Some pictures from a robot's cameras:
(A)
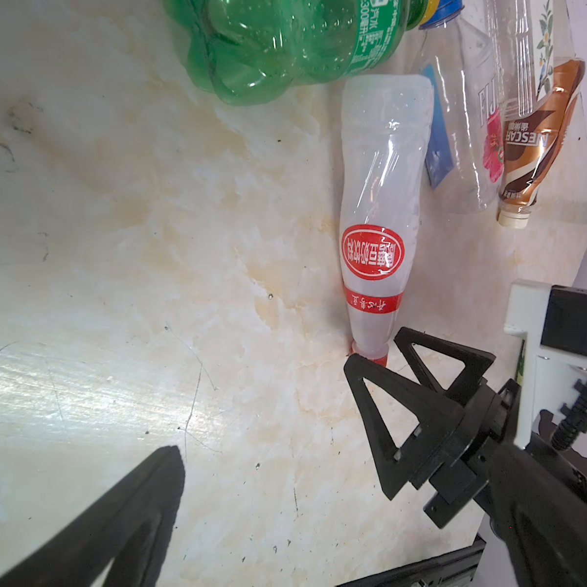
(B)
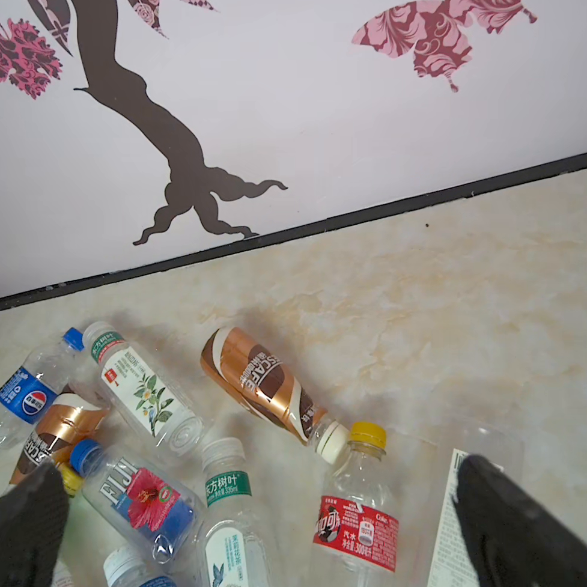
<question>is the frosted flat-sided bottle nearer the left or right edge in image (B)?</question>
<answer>left</answer>
